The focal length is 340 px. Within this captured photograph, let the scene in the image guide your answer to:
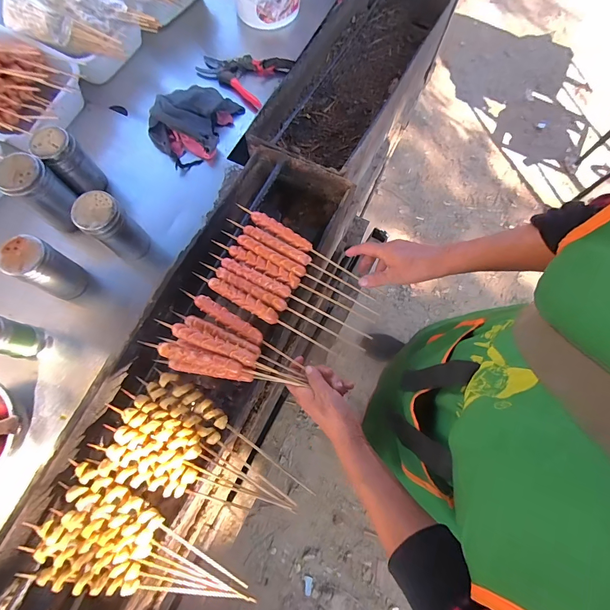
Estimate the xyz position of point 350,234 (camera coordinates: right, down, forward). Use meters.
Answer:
(0.115, -0.177, 0.862)

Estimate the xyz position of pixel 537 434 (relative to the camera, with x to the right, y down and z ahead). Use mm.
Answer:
(151, 84, 222)

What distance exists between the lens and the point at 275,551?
3.625 ft

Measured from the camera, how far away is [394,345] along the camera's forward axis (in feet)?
4.186

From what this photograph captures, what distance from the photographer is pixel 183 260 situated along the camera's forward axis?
0.573m

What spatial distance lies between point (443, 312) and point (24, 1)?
4.525 ft

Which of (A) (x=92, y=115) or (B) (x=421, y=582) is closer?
(B) (x=421, y=582)

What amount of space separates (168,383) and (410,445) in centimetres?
34.3

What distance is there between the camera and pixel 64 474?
0.489 meters

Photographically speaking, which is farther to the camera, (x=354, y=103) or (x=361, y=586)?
(x=361, y=586)

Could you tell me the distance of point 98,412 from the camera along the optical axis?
1.707ft

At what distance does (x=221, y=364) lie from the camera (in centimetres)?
47.9

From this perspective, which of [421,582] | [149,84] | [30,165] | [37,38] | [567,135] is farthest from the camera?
[567,135]

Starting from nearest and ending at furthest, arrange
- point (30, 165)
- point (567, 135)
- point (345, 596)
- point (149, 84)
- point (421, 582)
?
point (421, 582) < point (30, 165) < point (149, 84) < point (345, 596) < point (567, 135)

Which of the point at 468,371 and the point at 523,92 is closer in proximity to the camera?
the point at 468,371

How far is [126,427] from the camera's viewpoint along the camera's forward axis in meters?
0.473

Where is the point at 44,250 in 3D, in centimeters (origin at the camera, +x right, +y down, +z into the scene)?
(-36.8, -7.7, 48.4)

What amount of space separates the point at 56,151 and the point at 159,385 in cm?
38.9

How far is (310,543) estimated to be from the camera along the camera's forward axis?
1115mm

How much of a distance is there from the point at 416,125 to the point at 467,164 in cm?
29.2

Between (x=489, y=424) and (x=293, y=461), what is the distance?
1.050 metres

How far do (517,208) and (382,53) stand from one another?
39.60 inches

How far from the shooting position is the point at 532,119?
5.131 ft
